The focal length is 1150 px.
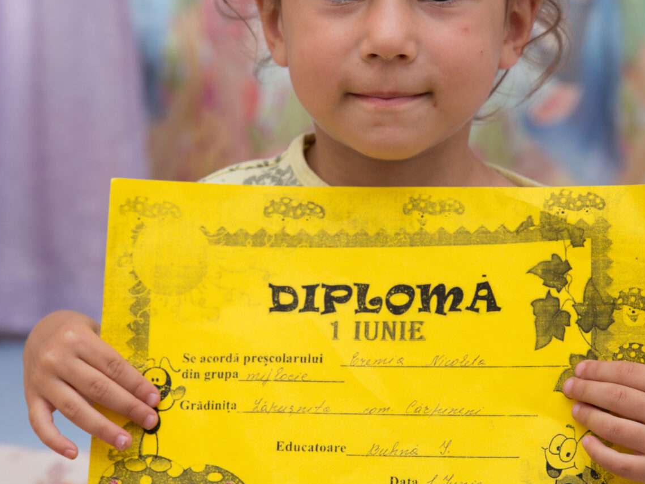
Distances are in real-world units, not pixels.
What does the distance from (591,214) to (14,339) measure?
167 cm

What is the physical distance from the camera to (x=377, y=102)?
0.74 meters

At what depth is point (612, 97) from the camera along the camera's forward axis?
80.2 inches

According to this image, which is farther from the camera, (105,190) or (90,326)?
(105,190)

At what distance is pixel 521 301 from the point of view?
2.39 ft

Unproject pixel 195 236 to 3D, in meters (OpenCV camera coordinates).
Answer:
(-0.08, 0.00, 0.76)

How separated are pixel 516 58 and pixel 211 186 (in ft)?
0.90

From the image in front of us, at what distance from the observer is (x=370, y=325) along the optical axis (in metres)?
0.73

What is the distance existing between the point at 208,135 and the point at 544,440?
152 cm

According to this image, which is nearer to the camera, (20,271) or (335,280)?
(335,280)

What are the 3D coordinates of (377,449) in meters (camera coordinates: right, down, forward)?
(0.03, 0.13, 0.71)

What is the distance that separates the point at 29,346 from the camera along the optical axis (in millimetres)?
774

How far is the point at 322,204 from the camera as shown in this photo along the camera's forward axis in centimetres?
75

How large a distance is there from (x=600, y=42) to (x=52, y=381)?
1.51 m

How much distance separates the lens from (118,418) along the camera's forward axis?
737mm

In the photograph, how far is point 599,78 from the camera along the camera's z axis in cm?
204

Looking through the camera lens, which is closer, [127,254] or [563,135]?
[127,254]

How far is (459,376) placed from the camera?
72cm

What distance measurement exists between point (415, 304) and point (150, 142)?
155 centimetres

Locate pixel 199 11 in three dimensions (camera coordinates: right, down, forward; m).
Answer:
(-0.23, -0.43, 2.12)

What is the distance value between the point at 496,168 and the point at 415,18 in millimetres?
251
